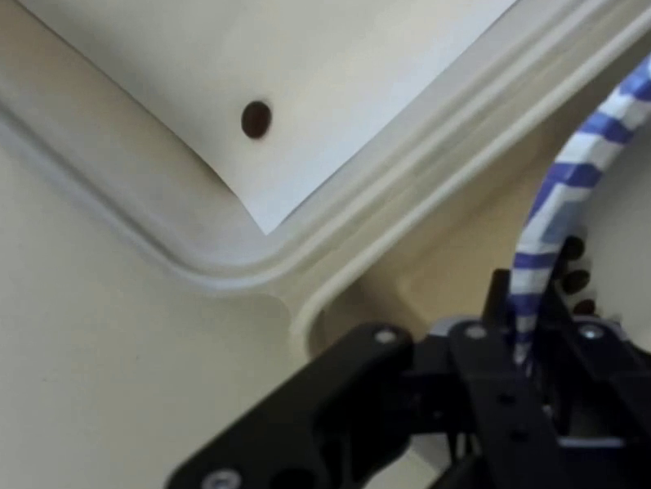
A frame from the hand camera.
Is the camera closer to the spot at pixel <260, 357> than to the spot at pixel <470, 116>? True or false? false
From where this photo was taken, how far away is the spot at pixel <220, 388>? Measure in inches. 9.4
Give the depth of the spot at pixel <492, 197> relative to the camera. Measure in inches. 8.4
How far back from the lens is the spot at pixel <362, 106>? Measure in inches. 7.7
